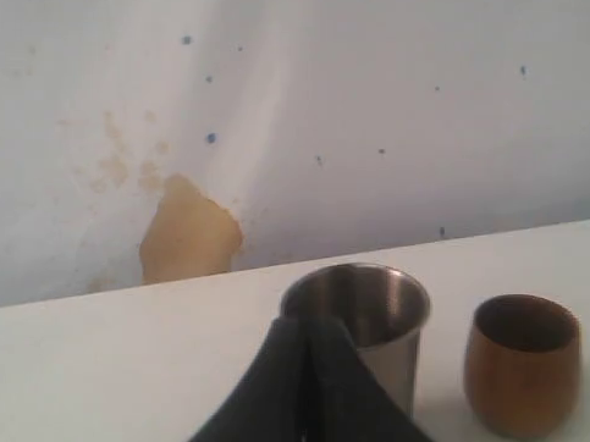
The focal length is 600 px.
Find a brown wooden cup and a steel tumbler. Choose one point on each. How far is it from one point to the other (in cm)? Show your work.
Brown wooden cup: pixel (520, 365), depth ≈ 38.4 cm
Steel tumbler: pixel (378, 320), depth ≈ 41.6 cm
Gap across the image ≈ 8.8 cm
Depth gap = 41.6 − 38.4 = 3.2 cm
Straight-line distance = √(gap across the image² + depth gap²) = √(8.8² + 3.2²) = 9.4 cm
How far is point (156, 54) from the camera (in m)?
0.614
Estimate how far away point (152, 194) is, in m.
0.671
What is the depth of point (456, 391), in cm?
47.8
